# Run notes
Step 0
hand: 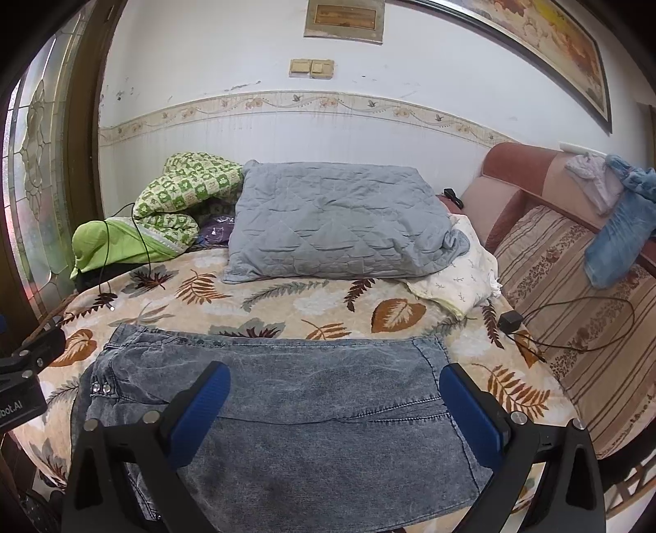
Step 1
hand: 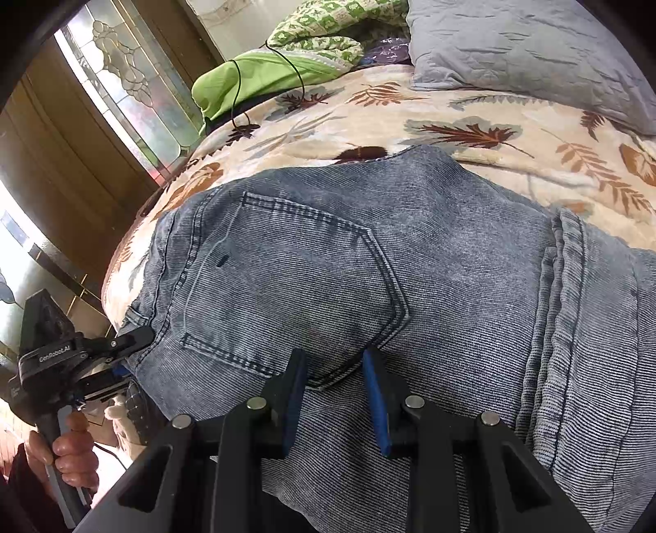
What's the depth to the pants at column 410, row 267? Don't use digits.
five inches
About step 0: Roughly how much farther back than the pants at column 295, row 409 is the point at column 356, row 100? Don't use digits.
twenty inches
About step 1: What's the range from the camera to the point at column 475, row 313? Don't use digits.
four inches
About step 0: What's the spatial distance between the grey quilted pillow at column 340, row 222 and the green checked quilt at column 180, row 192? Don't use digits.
nineteen inches
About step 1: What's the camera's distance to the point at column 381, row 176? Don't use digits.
seven inches
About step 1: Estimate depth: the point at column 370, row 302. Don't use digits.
five inches
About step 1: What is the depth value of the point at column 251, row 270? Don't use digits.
six inches
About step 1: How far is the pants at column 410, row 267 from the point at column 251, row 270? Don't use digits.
four inches
